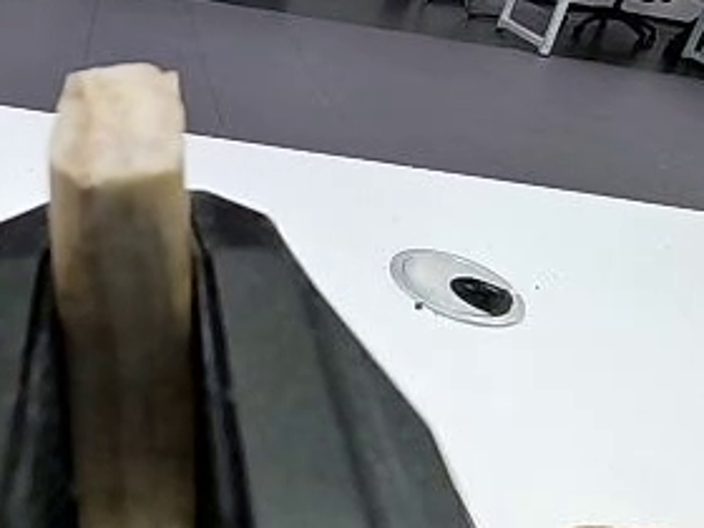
Looking at the surface at <592, 433> and the wooden stick at <134, 398>, the one further back is the surface at <592, 433>.
The Euclidean distance from the wooden stick at <134, 398> to the surface at <390, 390> measures 2.4 centimetres.
The depth of the surface at <76, 232> is 6.3 centimetres.
